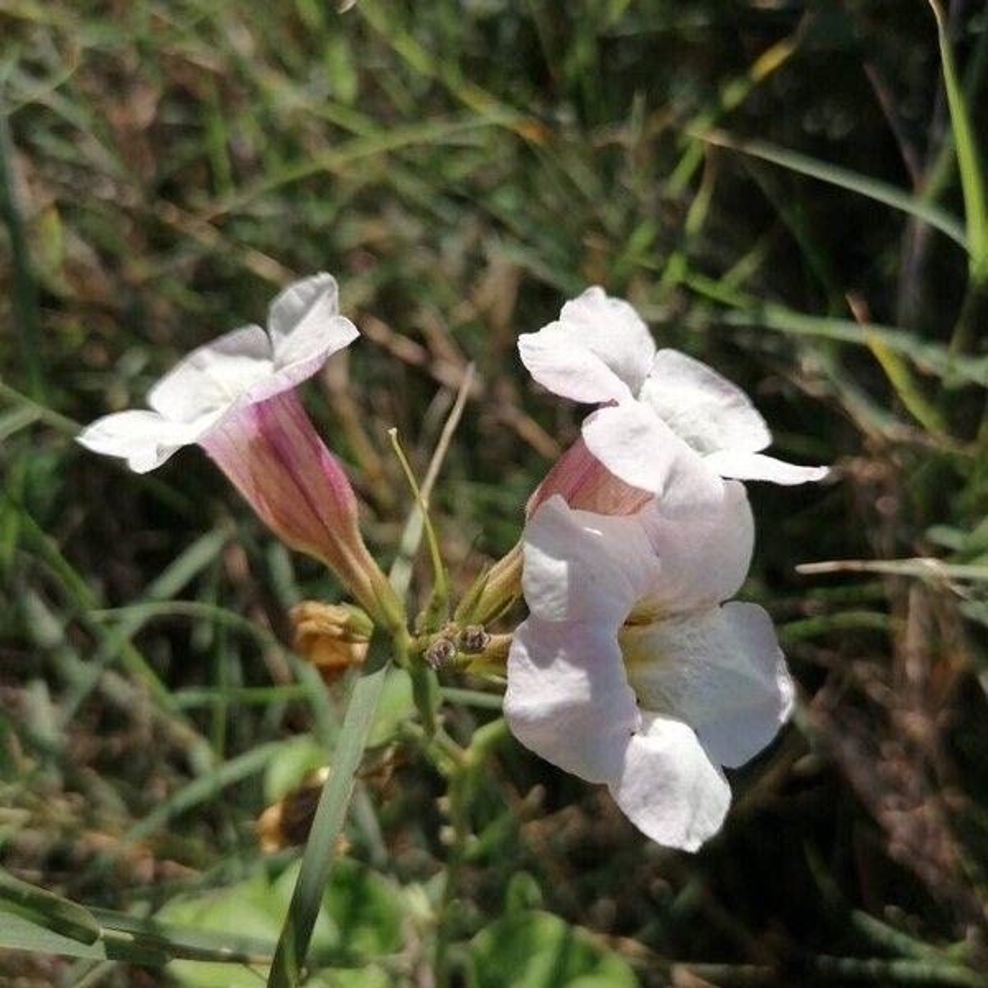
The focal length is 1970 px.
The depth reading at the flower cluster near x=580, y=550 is 184 mm.
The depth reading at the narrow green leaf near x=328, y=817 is 184 mm.
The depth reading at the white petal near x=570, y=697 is 179 mm.
